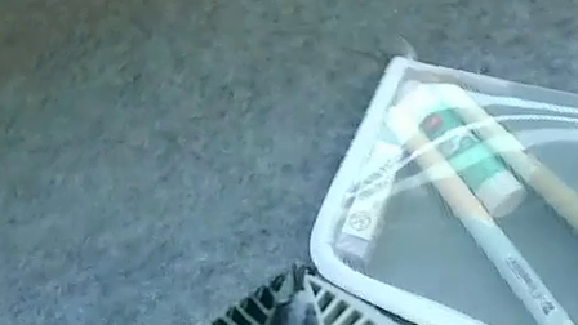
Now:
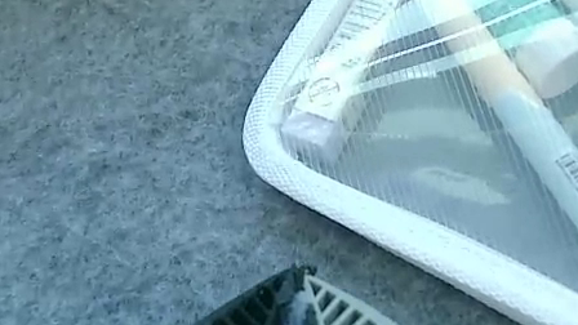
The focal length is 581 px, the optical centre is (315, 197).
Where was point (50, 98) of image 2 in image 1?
[164, 221]
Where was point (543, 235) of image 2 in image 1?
[501, 306]
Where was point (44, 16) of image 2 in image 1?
[149, 161]
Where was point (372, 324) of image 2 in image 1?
on the gripper
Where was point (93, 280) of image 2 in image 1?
out of view
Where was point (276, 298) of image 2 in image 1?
on the gripper
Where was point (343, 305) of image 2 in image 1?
on the gripper
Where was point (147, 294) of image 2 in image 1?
out of view
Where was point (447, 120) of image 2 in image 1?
[436, 232]
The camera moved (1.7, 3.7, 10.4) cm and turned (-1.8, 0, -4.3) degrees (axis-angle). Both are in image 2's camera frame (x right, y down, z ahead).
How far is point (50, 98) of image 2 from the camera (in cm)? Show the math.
Same point in image 1: (164, 221)
Lens distortion: small
With the camera's turn undone = (164, 221) rotated by (1.8, 0, 4.3) degrees = (163, 191)
Disparity in x = 163 - 50 = 113 px
Pixels from centre = 163 - 315 = -152 px
Depth = (focal length * move right - pixels from centre * move ahead) / disparity = (581 * 1.7 - (-152) * 10.4) / 113 = (987.7 - (-1580.8)) / 113 = 2568.5 / 113 = 22.7 cm
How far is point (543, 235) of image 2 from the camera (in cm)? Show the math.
Same point in image 1: (501, 306)
Lens distortion: small
With the camera's turn undone = (501, 306) rotated by (1.8, 0, 4.3) degrees = (492, 301)
Disparity in y = 301 - 235 = 66 px
Pixels from centre = 301 - 197 = 104 px
Depth = (focal length * move down - pixels from centre * move ahead) / disparity = (581 * 3.7 - 104 * 10.4) / 66 = (2149.7 - 1081.6) / 66 = 1068.1 / 66 = 16.2 cm
